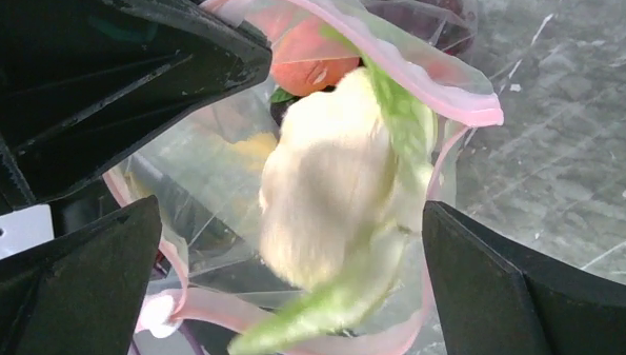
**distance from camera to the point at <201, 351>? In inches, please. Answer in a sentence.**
The depth of the point at <201, 351> is 19.2 in.

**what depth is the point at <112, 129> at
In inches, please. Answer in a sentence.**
The distance between the camera and the point at <112, 129> comes out to 4.9 in.

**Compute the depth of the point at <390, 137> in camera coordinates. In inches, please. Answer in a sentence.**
The camera is separated from the point at <390, 137> by 7.3 in.

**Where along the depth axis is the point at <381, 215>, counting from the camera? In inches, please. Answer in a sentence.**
In this image, the depth of the point at <381, 215> is roughly 7.6 in.

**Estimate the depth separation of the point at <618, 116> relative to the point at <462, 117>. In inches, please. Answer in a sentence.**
Compared with the point at <462, 117>, the point at <618, 116> is farther from the lens by 8.0 in.

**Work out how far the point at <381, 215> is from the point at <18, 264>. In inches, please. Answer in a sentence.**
From the point at <381, 215> to the point at <18, 264> it is 5.3 in.

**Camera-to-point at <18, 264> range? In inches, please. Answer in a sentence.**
Looking through the camera, the point at <18, 264> is about 3.6 in away.

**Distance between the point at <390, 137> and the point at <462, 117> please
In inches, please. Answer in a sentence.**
The point at <390, 137> and the point at <462, 117> are 2.0 in apart.

